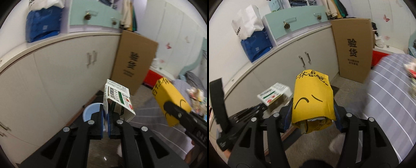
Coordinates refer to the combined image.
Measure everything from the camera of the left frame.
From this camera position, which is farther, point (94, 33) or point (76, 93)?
point (76, 93)

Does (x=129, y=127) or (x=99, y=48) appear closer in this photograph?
(x=129, y=127)

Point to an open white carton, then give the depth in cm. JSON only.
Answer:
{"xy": [118, 99], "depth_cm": 10.1}

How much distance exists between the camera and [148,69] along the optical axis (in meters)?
0.84

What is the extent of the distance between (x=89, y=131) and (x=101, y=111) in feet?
0.12

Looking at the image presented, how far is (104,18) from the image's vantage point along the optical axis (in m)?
0.53

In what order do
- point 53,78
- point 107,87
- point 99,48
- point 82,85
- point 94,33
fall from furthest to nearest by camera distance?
point 82,85 → point 99,48 → point 94,33 → point 53,78 → point 107,87

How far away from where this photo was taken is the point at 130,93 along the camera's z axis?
45.57 inches

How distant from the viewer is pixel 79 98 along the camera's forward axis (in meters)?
0.69

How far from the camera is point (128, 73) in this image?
3.292 ft

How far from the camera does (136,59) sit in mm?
846

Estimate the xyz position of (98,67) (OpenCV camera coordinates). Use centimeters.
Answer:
(-5.7, -17.5, 73.3)

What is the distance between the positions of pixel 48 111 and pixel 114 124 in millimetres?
498

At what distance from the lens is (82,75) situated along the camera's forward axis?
1.905 ft

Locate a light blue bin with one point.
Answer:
[90, 111]

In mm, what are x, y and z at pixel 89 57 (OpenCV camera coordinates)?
(-100, -202, 532)

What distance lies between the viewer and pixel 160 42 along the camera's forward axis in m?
1.03

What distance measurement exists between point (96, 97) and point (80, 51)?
0.70 meters

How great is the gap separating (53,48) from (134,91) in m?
1.10
